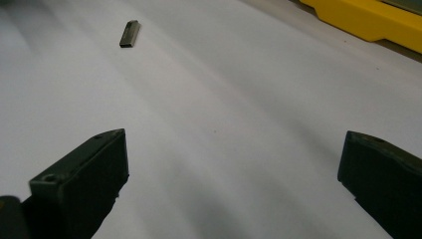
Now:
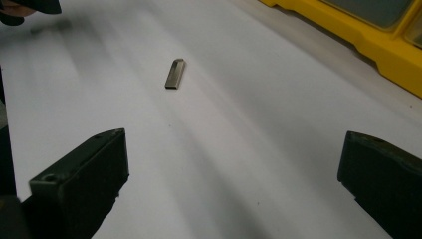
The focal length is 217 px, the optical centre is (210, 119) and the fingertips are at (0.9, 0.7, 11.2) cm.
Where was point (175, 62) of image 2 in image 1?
[129, 23]
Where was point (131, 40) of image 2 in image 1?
[83, 9]
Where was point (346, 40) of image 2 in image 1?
out of view
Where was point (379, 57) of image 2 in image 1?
[318, 3]
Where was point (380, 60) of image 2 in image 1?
[319, 6]
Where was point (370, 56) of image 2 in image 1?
[309, 3]
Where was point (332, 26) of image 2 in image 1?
out of view
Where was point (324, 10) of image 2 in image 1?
out of view
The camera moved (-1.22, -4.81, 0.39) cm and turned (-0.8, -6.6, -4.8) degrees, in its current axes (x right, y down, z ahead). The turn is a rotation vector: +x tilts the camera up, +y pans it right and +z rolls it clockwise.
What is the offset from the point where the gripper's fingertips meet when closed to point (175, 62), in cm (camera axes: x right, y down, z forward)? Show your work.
Match in image 1: (129, 23)
Lens distortion: small
With the camera's turn undone = (129, 23) rotated by (0.8, 6.6, 4.8) degrees = (164, 17)
Shift in y = 17 - 62 = -45 px
Pixels from centre = 17 - 119 = -102 px
Depth = (focal length * move down - pixels from centre * move ahead) / shift = (217 * (-4.81) - (-102) * 0.39) / (-45) = (-1043.77 - (-39.78)) / (-45) = -1003.99 / (-45) = 22.3 cm
Right of the camera = (x - centre x) * depth / focal length = (175 - 210) * 22.3 / 217 = -3.6 cm
Down from the camera = (y - centre y) * depth / focal length = (62 - 119) * 22.3 / 217 = -5.9 cm
Offset = (right, down, depth) - fingertips = (-3.6, -5.9, 22.3) - (0.9, 0.7, 11.2) = (-4.5, -6.6, 11.1) cm
Would the fingertips close on that exact spot? no
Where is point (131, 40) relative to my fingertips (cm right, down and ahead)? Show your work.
Match in image 1: (83, 9)
Lens distortion: small
With the camera's turn undone = (83, 9) rotated by (0.8, 6.6, 4.8) degrees = (123, 3)
Shift in y = 3 - 40 = -37 px
Pixels from centre = 3 - 119 = -116 px
Depth = (focal length * move down - pixels from centre * move ahead) / shift = (217 * (-4.81) - (-116) * 0.39) / (-37) = (-1043.77 - (-45.24)) / (-37) = -998.53 / (-37) = 27.0 cm
Right of the camera = (x - centre x) * depth / focal length = (131 - 210) * 27.0 / 217 = -9.8 cm
Down from the camera = (y - centre y) * depth / focal length = (40 - 119) * 27.0 / 217 = -9.8 cm
Offset = (right, down, depth) - fingertips = (-9.8, -9.8, 27.0) - (0.9, 0.7, 11.2) = (-10.7, -10.5, 15.8) cm
Would the fingertips close on that exact spot? no
